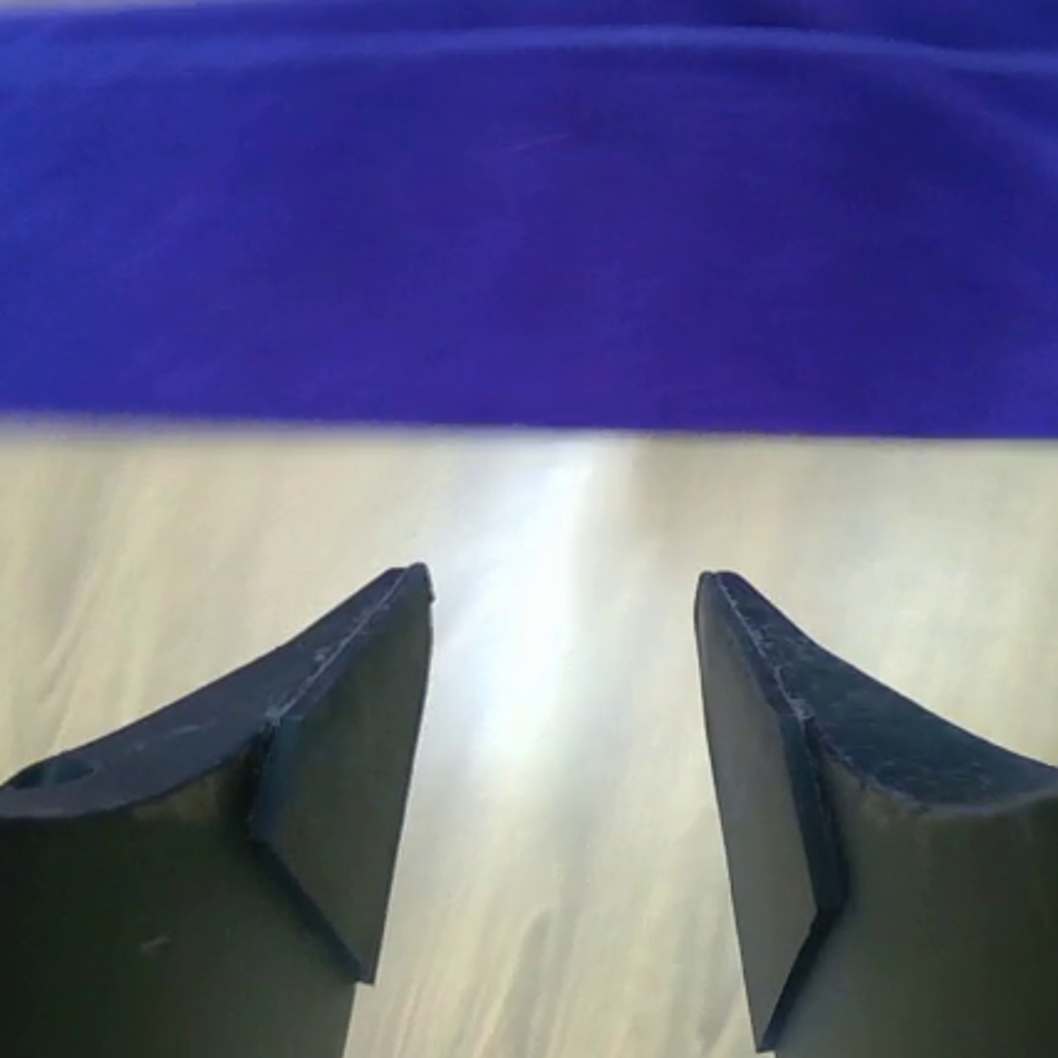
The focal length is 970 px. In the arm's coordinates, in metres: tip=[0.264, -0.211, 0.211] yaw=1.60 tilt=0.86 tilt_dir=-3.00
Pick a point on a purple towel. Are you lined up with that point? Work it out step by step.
Purple towel: at (717, 196)
Going straight down, the gripper lands at: (654, 504)
Gap right in the picture ≈ 0.023 m
Gap up in the picture ≈ 0.105 m
Picture right, in the arm's axes = (cos(yaw), sin(yaw)) = (cos(1.60), sin(1.60)) = (-0.029, 1.000)
Picture up, in the arm's axes = (-sin(yaw), cos(yaw)) = (-1.000, -0.029)
Move = gap right × picture right + gap up × picture up = 0.023 × (-0.029, 1.000) + 0.105 × (-1.000, -0.029) = (-0.106, 0.020) m
New position = tip + move = (0.264, -0.211) + (-0.106, 0.020) = (0.158, -0.191) m
Length of the move = √((-0.106)² + 0.020²) = 0.108 m
Lined up (within 0.02 m)? 0.108 ≥ 0.02, so no
